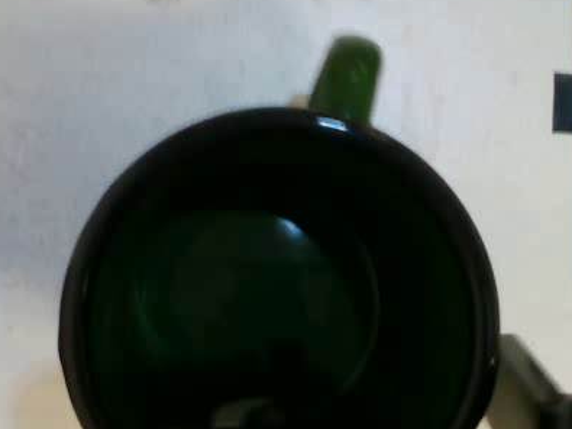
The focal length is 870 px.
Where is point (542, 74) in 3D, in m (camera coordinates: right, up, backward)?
(0.074, 0.040, -0.261)

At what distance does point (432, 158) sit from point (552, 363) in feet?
0.23

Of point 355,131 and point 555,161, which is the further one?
point 555,161

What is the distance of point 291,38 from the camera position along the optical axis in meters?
0.25

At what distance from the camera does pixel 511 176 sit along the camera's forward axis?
0.26 m

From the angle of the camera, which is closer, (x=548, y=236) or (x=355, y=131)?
(x=355, y=131)

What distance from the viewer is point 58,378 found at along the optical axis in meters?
0.25

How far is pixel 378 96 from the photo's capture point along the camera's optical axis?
256 millimetres

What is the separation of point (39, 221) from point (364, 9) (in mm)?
112

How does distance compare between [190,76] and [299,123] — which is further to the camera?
[190,76]

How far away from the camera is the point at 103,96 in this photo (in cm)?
25.1

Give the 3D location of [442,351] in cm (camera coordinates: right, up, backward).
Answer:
(3.2, -2.8, -18.2)

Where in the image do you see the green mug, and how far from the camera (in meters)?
[275, 306], 0.210 meters

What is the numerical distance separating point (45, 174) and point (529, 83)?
5.60 inches

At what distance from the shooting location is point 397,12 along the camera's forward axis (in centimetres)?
25.7

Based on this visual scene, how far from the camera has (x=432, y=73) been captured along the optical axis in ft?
0.84

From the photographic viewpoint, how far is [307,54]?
25.5cm

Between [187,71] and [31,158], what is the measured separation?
0.05 meters
